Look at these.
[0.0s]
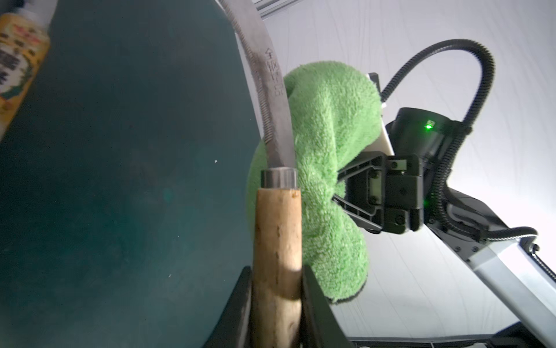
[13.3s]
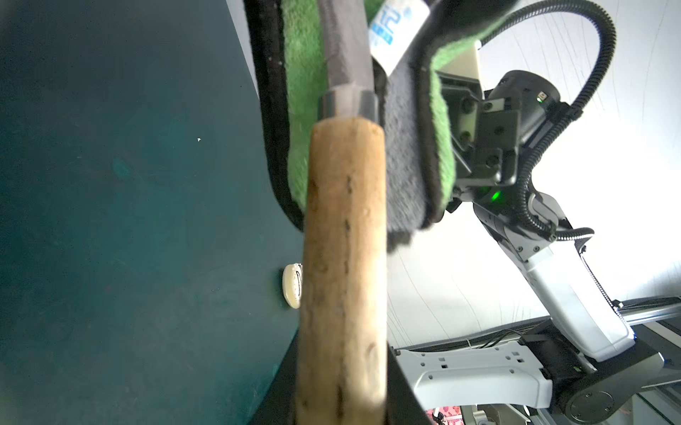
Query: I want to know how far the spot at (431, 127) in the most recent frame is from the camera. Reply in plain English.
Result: Around 9 cm.
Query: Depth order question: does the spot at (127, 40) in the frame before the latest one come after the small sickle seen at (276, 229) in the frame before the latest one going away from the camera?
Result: yes
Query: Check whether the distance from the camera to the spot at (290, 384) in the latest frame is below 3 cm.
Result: no
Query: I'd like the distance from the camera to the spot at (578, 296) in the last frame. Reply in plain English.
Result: Its depth is about 27 cm.
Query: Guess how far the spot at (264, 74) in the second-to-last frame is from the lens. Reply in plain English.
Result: Around 8 cm.
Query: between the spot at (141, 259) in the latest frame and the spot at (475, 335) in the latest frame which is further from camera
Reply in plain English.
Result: The spot at (475, 335) in the latest frame, by depth.
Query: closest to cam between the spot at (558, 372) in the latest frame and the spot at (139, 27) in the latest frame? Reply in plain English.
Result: The spot at (139, 27) in the latest frame is in front.
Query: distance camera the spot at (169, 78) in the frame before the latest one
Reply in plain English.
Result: Roughly 24 cm from the viewpoint.
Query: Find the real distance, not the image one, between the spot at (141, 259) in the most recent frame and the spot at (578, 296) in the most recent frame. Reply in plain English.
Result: ~43 cm
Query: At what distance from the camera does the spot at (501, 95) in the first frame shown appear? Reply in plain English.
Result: Somewhere near 47 cm.
